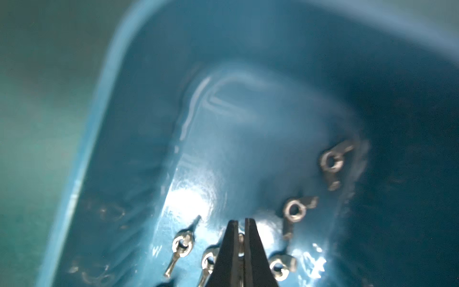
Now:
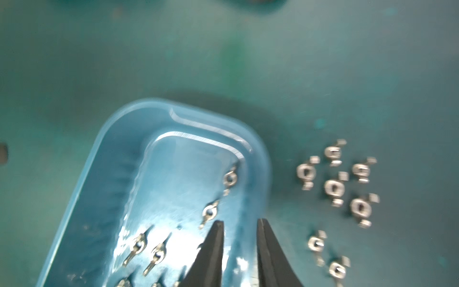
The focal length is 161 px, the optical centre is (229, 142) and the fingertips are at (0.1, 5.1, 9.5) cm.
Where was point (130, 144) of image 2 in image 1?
[173, 82]
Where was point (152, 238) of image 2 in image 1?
[203, 236]
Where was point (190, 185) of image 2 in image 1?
[265, 163]
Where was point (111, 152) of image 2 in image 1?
[142, 92]
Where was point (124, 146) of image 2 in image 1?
[162, 83]
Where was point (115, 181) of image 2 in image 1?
[147, 148]
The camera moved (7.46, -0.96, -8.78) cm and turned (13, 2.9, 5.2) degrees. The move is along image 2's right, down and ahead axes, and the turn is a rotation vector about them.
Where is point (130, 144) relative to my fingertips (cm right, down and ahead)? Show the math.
Match in image 1: (173, 82)
Lens distortion: small
Corrected for the turn = (173, 82) rotated by (-13, -2.9, -5.2) degrees = (163, 126)
Disparity in x = 163 - 130 = 33 px
Pixels from centre = 163 - 229 = -66 px
Depth = (focal length * move right - pixels from centre * move ahead) / disparity = (161 * 7.46 - (-66) * (-8.78)) / 33 = (1201.06 - 579.48) / 33 = 621.58 / 33 = 18.8 cm
Right of the camera = (x - centre x) * depth / focal length = (130 - 229) * 18.8 / 161 = -11.6 cm
Down from the camera = (y - centre y) * depth / focal length = (144 - 142) * 18.8 / 161 = 0.2 cm
Offset = (right, down, depth) - fingertips = (-11.6, 0.2, 18.8) - (0.1, 5.1, 9.5) = (-11.7, -4.9, 9.3) cm
Between the fingers? no
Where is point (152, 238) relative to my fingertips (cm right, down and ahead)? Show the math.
Match in image 1: (203, 236)
Lens distortion: small
Corrected for the turn = (203, 236) rotated by (-13, -2.9, -5.2) degrees = (201, 298)
Disparity in y = 298 - 238 = 60 px
Pixels from centre = 298 - 142 = 156 px
Depth = (focal length * move down - pixels from centre * move ahead) / disparity = (161 * (-0.96) - 156 * (-8.78)) / 60 = (-154.56 - (-1369.68)) / 60 = 1215.12 / 60 = 20.3 cm
Right of the camera ≈ -9.7 cm
Down from the camera ≈ 11.3 cm
Offset = (right, down, depth) - fingertips = (-9.7, 11.3, 20.3) - (0.1, 5.1, 9.5) = (-9.8, 6.2, 10.8) cm
Between the fingers? no
